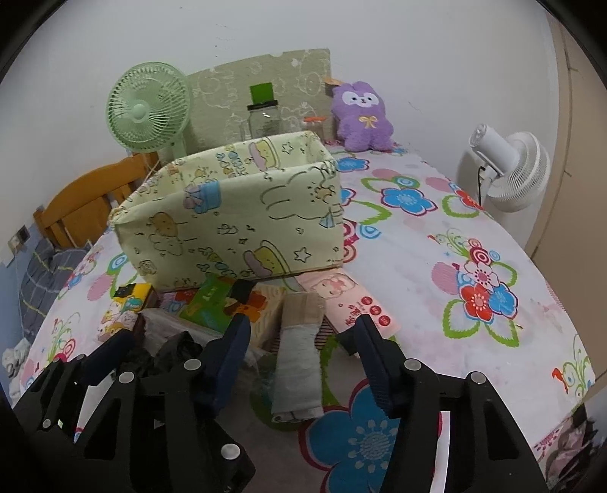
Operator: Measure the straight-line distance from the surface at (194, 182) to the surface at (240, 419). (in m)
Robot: 0.281 m
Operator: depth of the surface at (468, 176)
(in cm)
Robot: 66.2 cm
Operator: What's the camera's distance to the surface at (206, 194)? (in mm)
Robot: 146 mm
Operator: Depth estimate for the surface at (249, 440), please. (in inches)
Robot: 4.3 in
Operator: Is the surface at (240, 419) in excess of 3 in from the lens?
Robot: Yes
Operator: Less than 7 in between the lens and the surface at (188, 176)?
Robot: No
